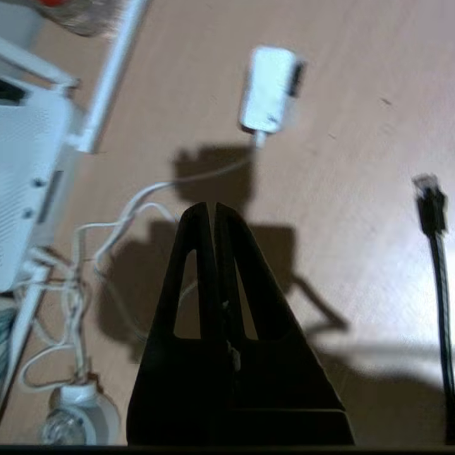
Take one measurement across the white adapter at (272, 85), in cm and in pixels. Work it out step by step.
Actual span ≈ 5.9 cm
Edge pixels: (264, 131), (280, 48)
Span in the image = sqrt((280 - 264)^2 + (131 - 48)^2) = 85 px
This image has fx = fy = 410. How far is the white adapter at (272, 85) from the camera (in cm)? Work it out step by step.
Distance = focal length * actual span / span in the image = 410 * 5.9 / 85 = 28.5 cm
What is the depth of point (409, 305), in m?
0.30
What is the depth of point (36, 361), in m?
0.44
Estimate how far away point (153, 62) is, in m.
0.40
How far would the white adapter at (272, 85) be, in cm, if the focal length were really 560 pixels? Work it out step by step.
Distance = focal length * actual span / span in the image = 560 * 5.9 / 85 = 38.9 cm
